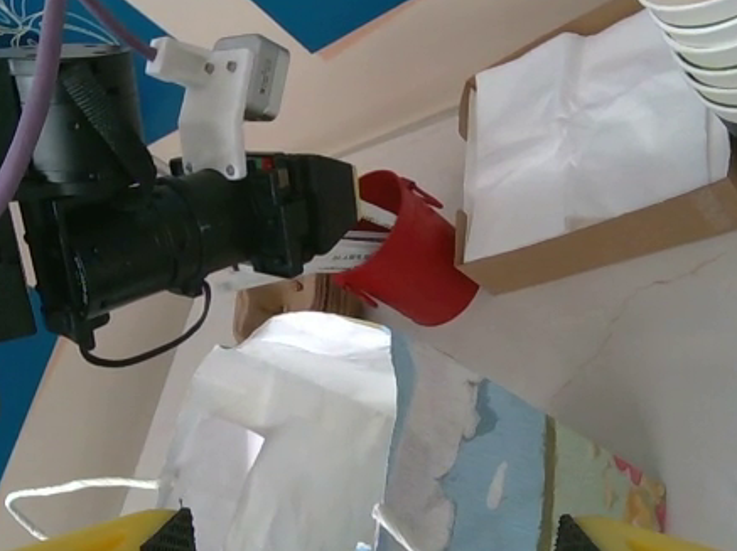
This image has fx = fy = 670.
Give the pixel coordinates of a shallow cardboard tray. (607, 246)
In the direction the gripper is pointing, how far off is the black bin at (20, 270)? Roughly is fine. I don't see the black bin anywhere in the frame.
